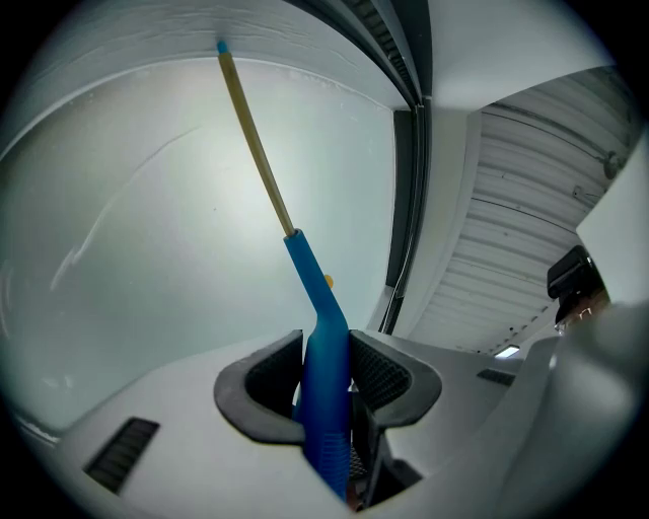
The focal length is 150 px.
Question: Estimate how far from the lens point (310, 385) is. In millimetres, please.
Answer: roughly 78 mm

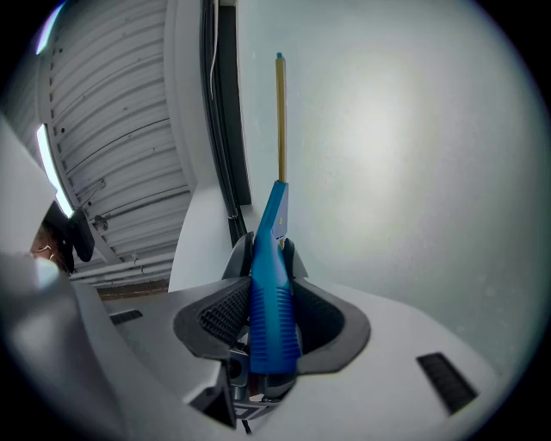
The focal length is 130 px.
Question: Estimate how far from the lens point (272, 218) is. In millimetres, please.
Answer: roughly 120 mm

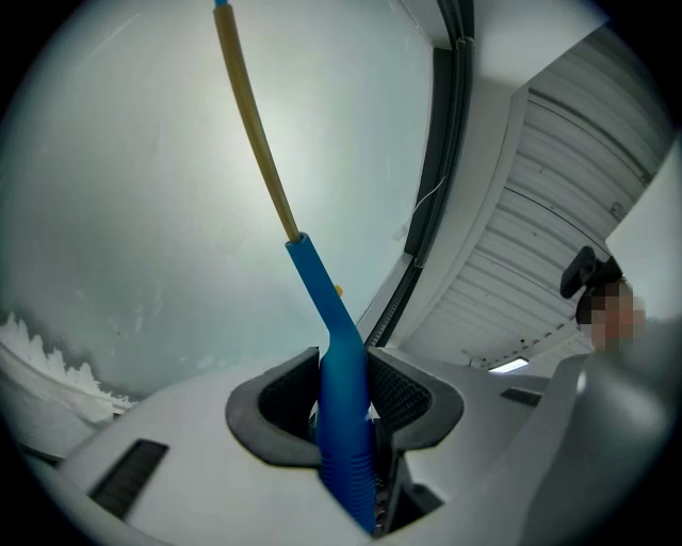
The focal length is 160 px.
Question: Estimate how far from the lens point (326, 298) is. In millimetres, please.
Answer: roughly 94 mm

